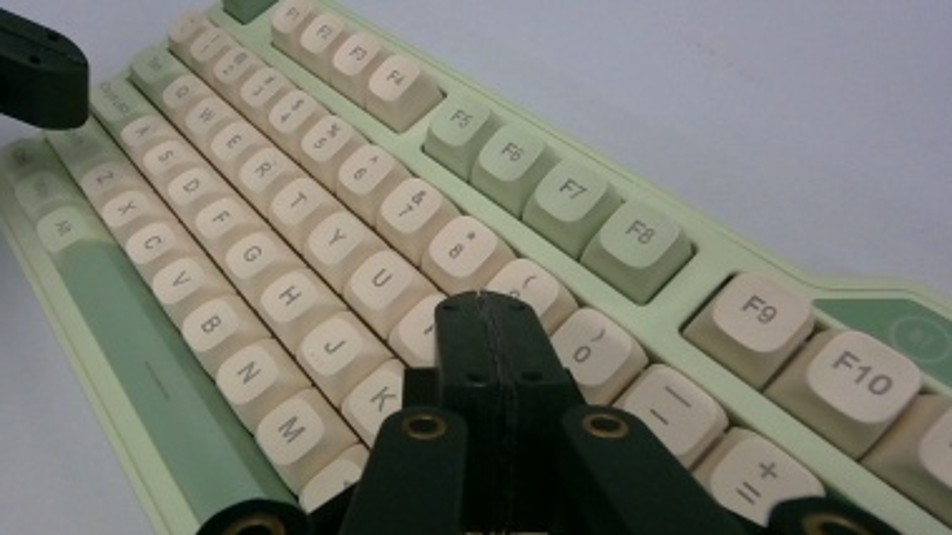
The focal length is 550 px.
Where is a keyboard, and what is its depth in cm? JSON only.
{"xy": [297, 184], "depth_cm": 15.4}
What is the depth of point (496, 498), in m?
0.08
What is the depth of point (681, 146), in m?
0.18
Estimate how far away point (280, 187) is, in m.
0.16
